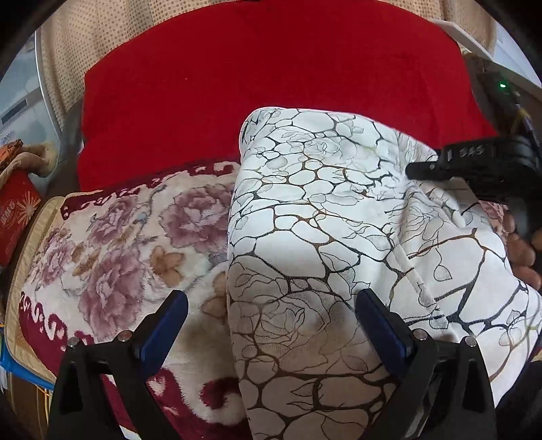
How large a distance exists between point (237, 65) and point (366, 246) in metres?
0.502

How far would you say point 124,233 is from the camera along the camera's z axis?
275 mm

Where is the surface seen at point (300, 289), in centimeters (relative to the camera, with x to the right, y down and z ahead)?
(1.5, 3.0, 10.4)

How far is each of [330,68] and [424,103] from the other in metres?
0.257

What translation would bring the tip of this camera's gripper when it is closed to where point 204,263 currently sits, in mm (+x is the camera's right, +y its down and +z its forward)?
(-73, 1, 85)

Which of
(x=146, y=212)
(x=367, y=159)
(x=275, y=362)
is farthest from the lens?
(x=146, y=212)

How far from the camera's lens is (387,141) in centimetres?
16.3

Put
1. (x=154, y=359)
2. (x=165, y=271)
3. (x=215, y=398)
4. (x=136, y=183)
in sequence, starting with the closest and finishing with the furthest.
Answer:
1. (x=154, y=359)
2. (x=215, y=398)
3. (x=165, y=271)
4. (x=136, y=183)

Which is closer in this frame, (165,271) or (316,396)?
(316,396)

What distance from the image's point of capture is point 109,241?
270 millimetres

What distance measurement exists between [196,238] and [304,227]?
0.552ft

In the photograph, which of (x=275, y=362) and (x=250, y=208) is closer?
(x=275, y=362)

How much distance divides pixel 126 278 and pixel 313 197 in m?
0.241

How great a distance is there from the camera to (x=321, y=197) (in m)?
0.137

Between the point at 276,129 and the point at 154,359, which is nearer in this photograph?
the point at 154,359

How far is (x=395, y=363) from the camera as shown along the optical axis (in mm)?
56

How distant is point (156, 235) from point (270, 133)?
205mm

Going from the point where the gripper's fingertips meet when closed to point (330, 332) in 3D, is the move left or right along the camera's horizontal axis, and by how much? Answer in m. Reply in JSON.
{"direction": "right", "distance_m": 0.030}

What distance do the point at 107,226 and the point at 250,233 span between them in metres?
0.344

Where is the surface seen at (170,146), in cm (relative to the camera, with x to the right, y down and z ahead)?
(-24.0, -20.1, 41.9)

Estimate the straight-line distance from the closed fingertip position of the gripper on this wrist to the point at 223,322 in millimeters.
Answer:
73

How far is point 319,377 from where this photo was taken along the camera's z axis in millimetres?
77

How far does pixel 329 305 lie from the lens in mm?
99

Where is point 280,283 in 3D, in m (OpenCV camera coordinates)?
(0.005, 0.027, 0.107)

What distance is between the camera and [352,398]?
0.066m

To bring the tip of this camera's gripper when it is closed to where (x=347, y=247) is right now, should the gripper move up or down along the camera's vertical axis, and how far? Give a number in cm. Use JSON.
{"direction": "up", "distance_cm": 2.5}

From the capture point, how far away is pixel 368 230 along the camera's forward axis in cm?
12.2
